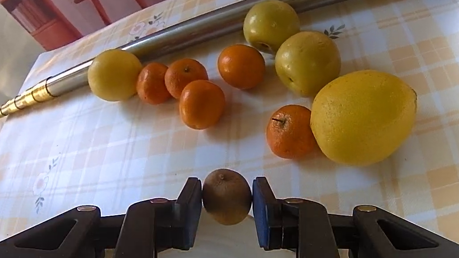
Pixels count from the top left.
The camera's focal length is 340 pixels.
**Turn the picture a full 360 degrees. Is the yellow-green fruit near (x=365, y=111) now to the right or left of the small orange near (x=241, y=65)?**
Right

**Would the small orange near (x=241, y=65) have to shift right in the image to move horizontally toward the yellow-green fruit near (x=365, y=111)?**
Yes

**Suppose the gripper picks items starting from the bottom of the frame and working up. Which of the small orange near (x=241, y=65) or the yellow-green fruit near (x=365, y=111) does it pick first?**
The yellow-green fruit

